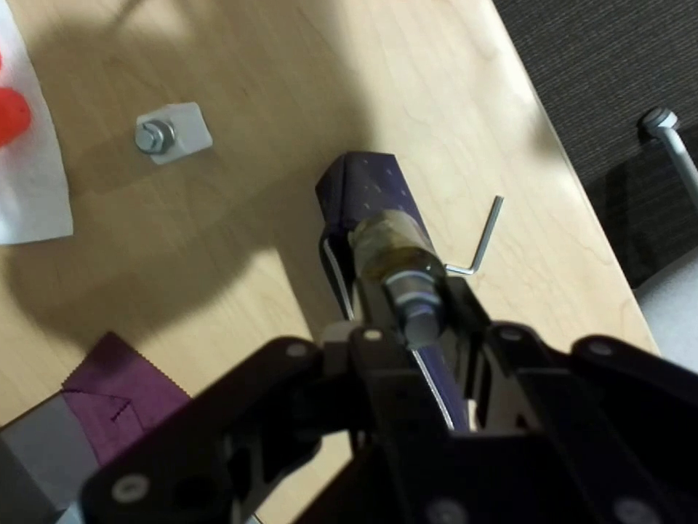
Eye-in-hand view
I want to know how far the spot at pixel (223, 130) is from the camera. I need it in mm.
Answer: 359 mm
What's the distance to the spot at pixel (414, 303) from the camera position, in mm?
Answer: 159 mm
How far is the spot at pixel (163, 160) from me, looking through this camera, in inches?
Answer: 12.3 in
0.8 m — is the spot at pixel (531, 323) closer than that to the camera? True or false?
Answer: true
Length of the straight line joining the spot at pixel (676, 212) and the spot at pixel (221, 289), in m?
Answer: 1.054 m
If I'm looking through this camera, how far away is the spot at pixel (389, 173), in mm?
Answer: 333 mm
